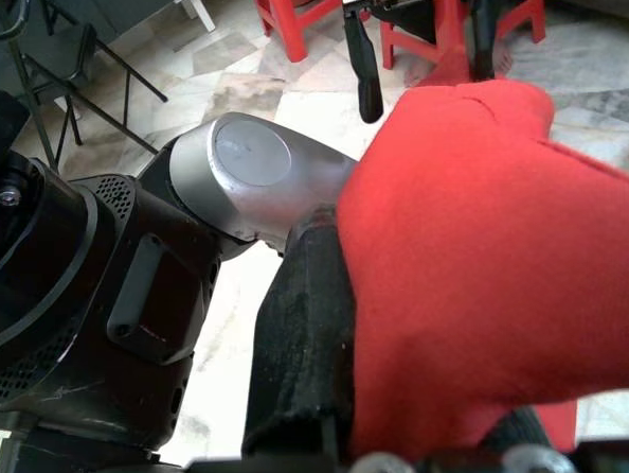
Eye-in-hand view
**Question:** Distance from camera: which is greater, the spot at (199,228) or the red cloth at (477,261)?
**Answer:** The spot at (199,228)

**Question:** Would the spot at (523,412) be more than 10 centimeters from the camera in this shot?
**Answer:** No

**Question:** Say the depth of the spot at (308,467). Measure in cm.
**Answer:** Around 6.1 centimeters

